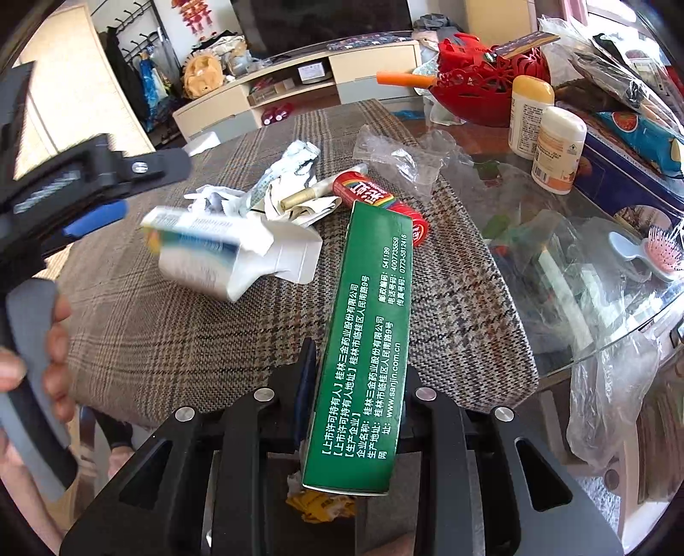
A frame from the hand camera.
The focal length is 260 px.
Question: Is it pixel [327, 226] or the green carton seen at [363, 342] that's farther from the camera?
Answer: pixel [327, 226]

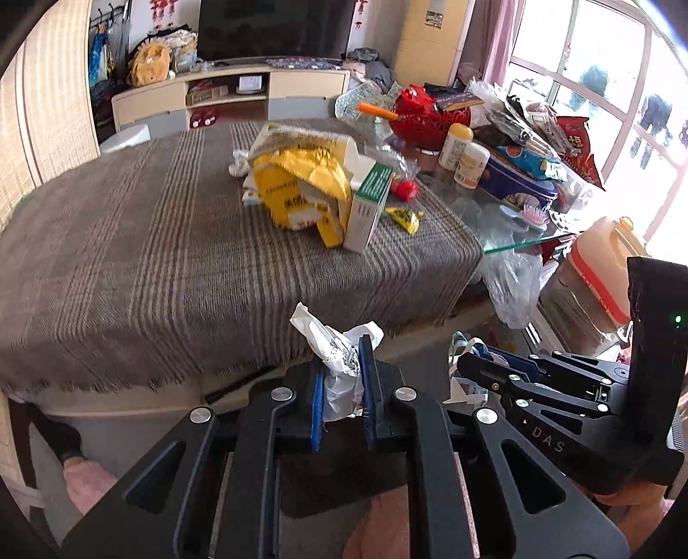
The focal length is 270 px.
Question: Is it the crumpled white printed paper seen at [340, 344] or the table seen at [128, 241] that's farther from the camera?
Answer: the table

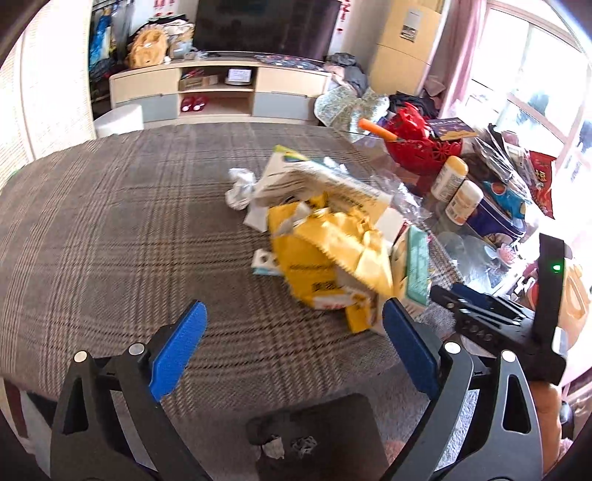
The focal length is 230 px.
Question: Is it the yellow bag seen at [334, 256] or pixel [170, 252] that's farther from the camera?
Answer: pixel [170, 252]

